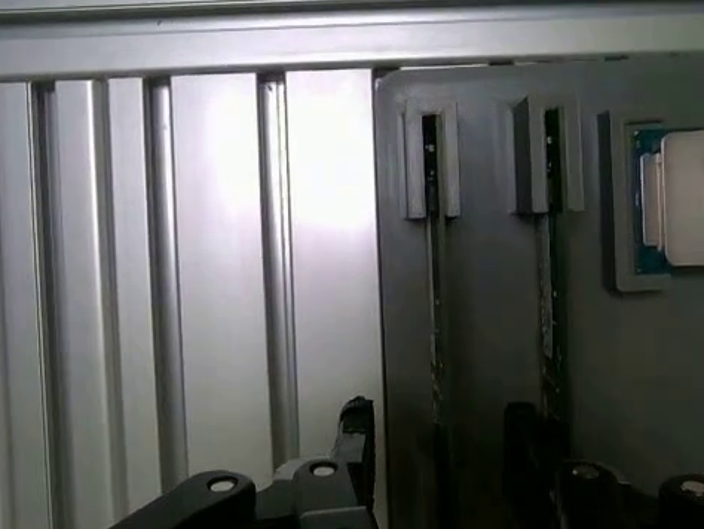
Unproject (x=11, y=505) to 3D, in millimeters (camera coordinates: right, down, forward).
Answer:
(-119, 85, 214)

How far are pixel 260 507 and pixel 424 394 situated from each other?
0.331ft

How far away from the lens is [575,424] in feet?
0.626

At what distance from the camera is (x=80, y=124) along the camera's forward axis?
0.204m

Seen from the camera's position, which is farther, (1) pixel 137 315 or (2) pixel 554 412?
(1) pixel 137 315

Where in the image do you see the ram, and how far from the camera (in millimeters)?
(432, 309), 187 millimeters

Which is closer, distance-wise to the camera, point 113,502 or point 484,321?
point 484,321

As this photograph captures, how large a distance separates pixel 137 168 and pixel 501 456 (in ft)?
0.514

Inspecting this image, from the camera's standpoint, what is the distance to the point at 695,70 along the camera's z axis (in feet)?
0.599

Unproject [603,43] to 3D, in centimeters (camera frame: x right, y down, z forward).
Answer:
(8.6, -7.5, 19.1)

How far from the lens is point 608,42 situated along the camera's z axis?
19.1 centimetres

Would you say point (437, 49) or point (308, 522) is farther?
point (437, 49)

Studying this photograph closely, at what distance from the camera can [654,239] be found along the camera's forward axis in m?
0.175

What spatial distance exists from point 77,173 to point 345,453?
0.144 m

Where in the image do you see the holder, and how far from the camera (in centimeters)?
(626, 207), 17.7 centimeters

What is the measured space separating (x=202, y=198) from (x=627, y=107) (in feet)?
0.473

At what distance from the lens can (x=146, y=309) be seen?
20.6 cm

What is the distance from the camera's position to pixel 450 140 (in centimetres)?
16.8

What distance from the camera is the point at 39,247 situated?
0.681 feet
